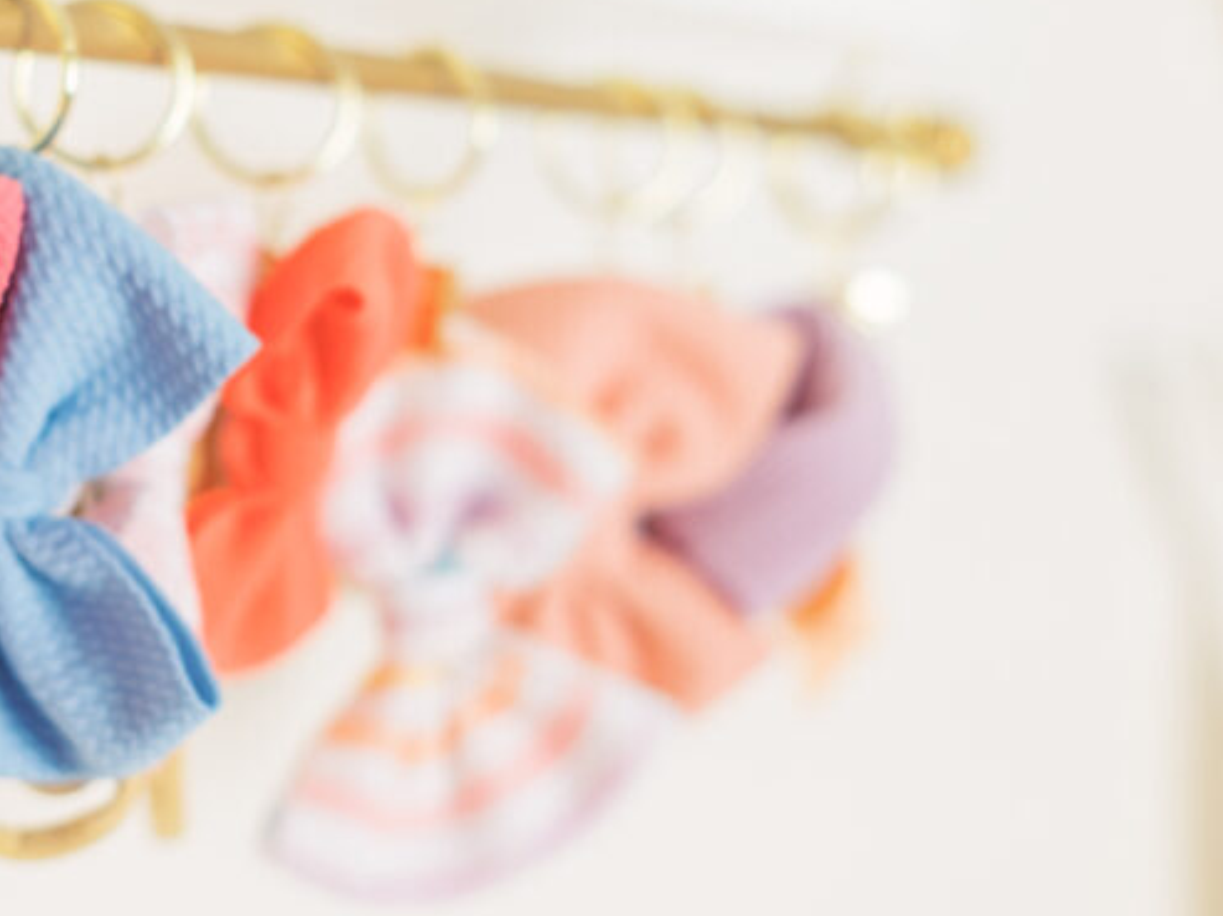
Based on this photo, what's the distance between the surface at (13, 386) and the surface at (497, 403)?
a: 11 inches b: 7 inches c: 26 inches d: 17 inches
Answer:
b
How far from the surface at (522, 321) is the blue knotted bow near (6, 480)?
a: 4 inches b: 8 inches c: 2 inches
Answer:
b
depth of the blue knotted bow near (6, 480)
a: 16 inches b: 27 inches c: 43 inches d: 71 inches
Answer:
b
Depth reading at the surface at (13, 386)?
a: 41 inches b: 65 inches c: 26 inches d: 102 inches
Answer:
c
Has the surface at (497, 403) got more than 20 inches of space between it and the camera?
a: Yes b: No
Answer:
a
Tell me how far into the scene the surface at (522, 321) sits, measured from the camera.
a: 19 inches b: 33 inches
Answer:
b
